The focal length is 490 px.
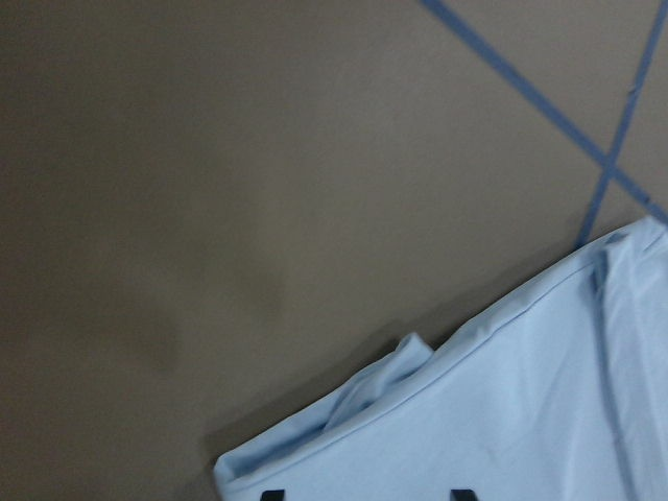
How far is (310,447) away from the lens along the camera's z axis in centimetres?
22.5

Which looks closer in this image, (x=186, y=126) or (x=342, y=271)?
(x=186, y=126)

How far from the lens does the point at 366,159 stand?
0.757 ft

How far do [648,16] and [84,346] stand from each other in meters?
0.390

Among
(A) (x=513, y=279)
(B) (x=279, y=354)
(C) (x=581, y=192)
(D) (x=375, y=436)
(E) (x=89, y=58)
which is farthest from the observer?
(C) (x=581, y=192)

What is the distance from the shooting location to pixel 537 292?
289mm

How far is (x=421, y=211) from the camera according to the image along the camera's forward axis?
0.247 m

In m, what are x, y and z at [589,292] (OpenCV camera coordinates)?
(0.163, 0.025, 0.311)

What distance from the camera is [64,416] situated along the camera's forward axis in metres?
0.181

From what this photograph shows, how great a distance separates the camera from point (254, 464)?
21.5 centimetres

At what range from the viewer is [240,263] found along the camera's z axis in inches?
8.14

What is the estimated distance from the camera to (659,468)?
0.365m

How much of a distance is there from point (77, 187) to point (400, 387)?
0.171m

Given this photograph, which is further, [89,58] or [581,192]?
[581,192]

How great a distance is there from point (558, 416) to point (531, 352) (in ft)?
0.175

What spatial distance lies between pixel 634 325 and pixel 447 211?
18.2 centimetres

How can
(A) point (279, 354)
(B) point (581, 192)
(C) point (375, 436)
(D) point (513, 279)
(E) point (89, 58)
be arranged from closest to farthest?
(E) point (89, 58) < (A) point (279, 354) < (C) point (375, 436) < (D) point (513, 279) < (B) point (581, 192)

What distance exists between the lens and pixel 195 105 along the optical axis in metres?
0.193

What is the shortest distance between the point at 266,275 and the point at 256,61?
91 mm

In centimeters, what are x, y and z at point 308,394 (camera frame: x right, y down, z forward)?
(-1.2, 6.5, 22.6)

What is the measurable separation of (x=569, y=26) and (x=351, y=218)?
188mm

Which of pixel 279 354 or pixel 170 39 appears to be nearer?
pixel 170 39

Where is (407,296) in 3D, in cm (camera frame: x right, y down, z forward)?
(3.7, 2.2, 24.7)
